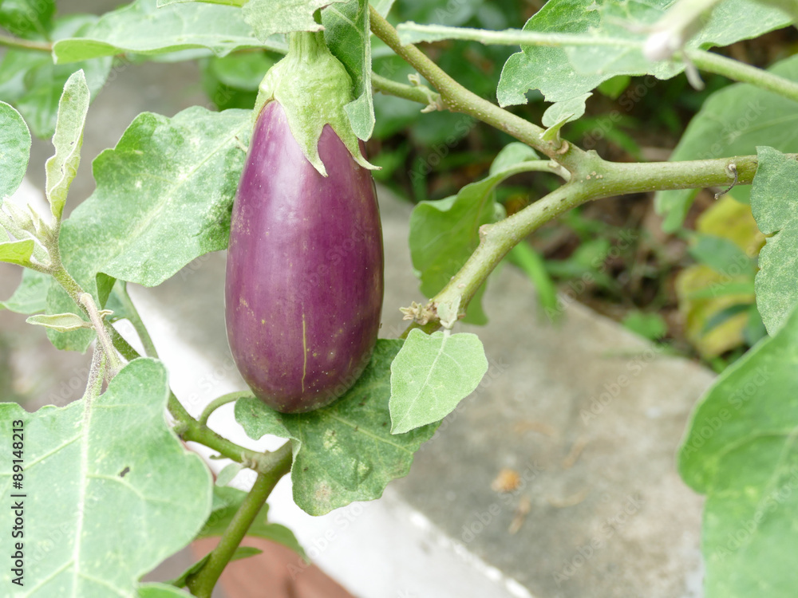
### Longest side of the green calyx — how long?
51 millimetres

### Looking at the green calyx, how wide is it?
34 millimetres

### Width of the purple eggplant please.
53 millimetres

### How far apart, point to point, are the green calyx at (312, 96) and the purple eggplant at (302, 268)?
58 millimetres

